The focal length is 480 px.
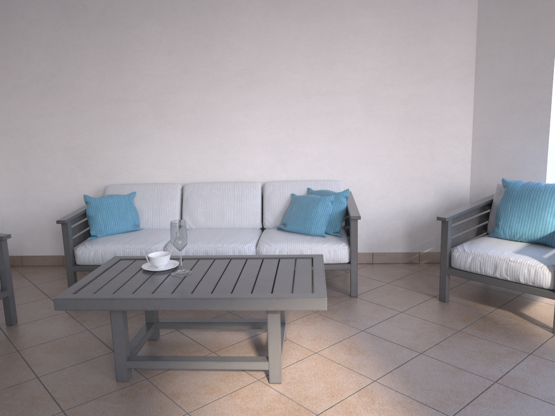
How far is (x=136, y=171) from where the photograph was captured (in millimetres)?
4203

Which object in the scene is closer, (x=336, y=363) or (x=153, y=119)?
(x=336, y=363)

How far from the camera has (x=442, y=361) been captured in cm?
250

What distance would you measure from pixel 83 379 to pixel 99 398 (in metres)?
0.23

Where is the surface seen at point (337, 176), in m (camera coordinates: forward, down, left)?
(4.09, -0.27, -0.51)

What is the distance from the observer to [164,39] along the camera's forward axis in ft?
13.1

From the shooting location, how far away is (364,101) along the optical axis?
156 inches

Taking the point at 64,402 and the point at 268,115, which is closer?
the point at 64,402

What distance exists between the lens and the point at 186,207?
3.96m

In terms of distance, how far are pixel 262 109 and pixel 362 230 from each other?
1.35m

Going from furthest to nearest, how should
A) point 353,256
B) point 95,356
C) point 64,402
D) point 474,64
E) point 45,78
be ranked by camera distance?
point 45,78, point 474,64, point 353,256, point 95,356, point 64,402

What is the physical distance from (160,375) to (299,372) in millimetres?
706

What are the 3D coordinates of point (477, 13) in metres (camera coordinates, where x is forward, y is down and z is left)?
(3.78, -1.53, -1.57)

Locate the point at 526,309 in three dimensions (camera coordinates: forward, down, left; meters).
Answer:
(3.12, 0.66, -1.62)

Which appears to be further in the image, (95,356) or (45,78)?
(45,78)

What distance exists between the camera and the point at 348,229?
394cm

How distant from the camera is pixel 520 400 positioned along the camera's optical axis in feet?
7.01

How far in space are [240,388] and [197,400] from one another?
0.70ft

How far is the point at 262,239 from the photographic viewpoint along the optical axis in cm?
354

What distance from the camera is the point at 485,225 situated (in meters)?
3.61

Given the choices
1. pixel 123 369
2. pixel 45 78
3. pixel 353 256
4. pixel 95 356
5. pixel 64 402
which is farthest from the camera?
pixel 45 78

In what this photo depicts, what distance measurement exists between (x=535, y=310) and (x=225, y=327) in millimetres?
2002

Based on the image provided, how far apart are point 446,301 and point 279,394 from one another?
157 cm
